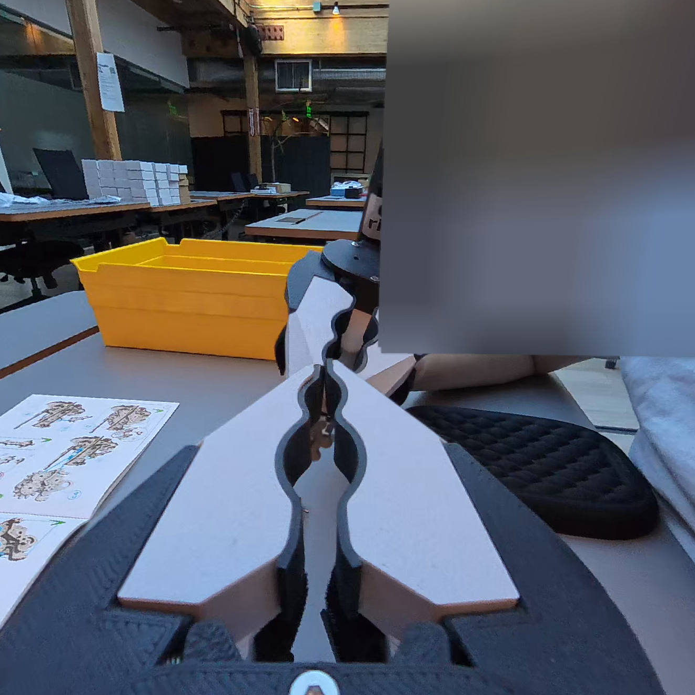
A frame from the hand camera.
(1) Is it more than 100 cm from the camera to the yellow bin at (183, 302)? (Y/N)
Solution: N
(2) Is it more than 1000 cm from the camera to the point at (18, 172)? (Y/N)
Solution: N
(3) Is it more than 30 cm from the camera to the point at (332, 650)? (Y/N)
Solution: N
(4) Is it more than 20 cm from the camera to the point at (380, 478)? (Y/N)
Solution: N
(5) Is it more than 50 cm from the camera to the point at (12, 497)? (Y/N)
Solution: N
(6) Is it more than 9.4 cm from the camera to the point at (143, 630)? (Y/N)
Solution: N
